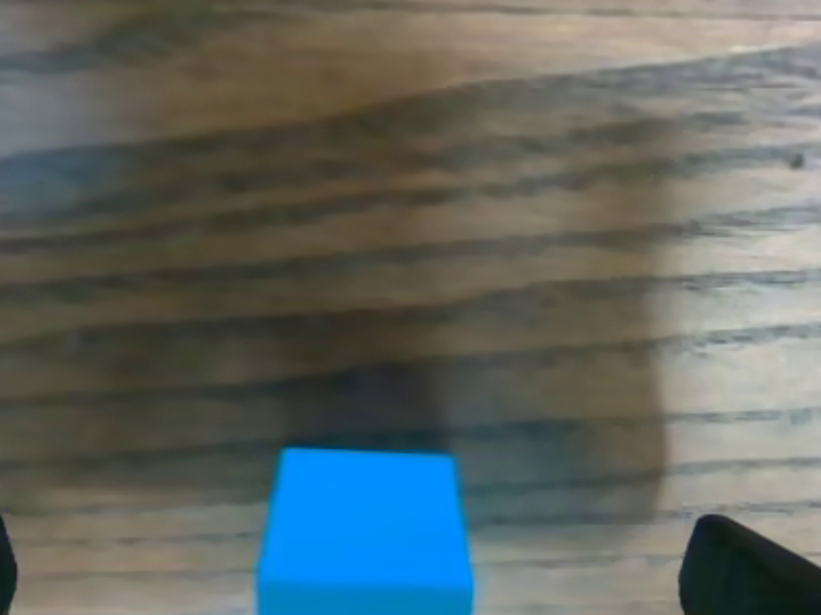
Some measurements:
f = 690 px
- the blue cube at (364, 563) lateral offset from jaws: Right 0.002 m.
